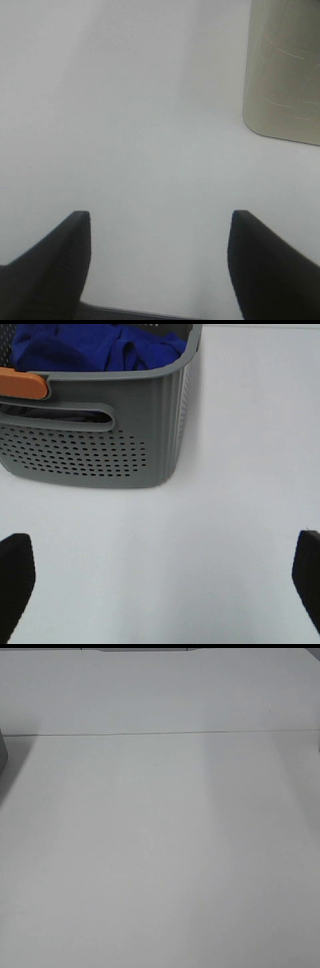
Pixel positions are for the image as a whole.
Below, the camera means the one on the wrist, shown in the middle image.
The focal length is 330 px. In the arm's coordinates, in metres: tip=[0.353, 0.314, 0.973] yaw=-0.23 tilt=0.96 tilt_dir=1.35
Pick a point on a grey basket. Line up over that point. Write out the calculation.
Grey basket: at (85, 451)
Spot straight below the gripper: (160, 643)
Gap right in the picture: about -0.082 m
Gap up in the picture: about 0.173 m
Picture right, in the arm's axes = (cos(yaw), sin(yaw)) = (cos(-0.23), sin(-0.23)) = (0.974, -0.228)
Picture up, in the arm's axes = (-sin(yaw), cos(yaw)) = (0.228, 0.974)
Move = gap right * picture right + gap up * picture up = -0.082 * (0.974, -0.228) + 0.173 * (0.228, 0.974) = (-0.040, 0.187) m
Goal = tip + move = (0.353, 0.314) + (-0.040, 0.187) = (0.313, 0.501) m
Distance to move = sqrt((-0.040)^2 + 0.187^2) = 0.191 m
Lined up before the move (within 0.02 m)? 0.191 >= 0.02, so no
